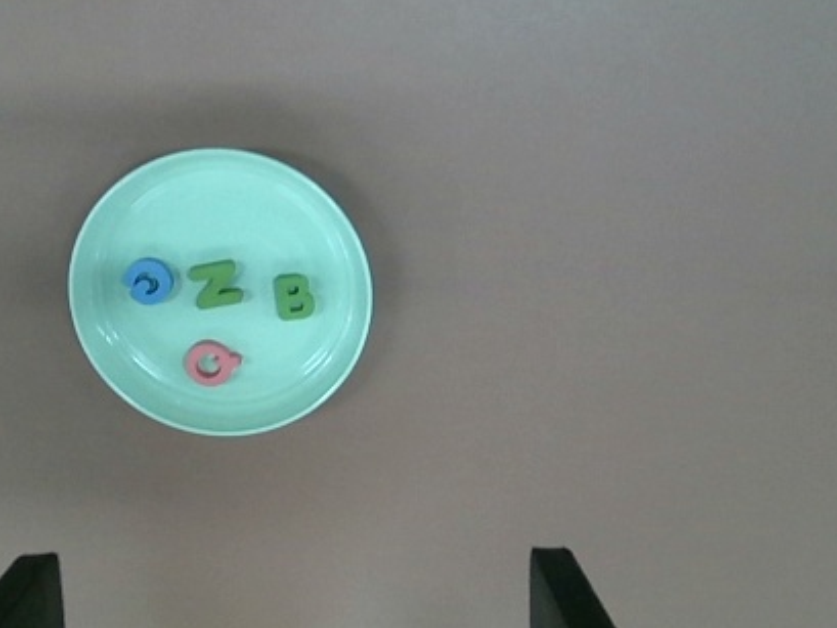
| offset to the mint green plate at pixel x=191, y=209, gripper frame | 8.9 centimeters left, 6.1 centimeters up, 36.9 centimeters forward. |
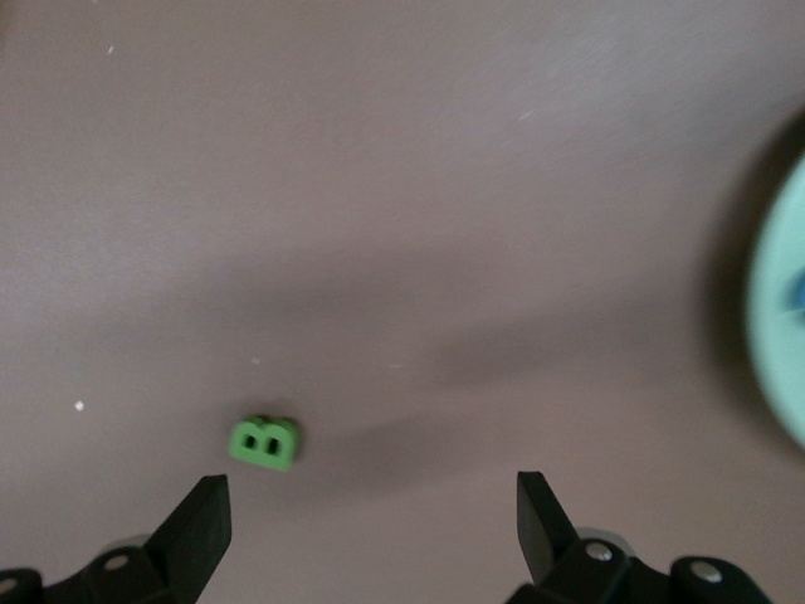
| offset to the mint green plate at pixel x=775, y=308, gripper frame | 16.0 centimeters right, 5.4 centimeters up, 3.6 centimeters forward. |
